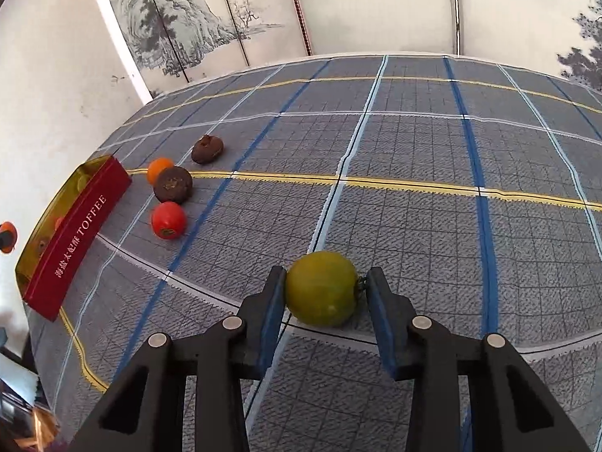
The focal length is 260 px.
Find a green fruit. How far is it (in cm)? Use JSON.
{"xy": [322, 281], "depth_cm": 10.2}
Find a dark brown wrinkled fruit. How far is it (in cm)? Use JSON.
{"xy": [174, 183], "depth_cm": 20.7}
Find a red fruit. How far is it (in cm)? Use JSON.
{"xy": [169, 219], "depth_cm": 17.4}
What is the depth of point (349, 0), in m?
0.590
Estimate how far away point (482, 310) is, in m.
0.108
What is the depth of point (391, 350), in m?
0.066
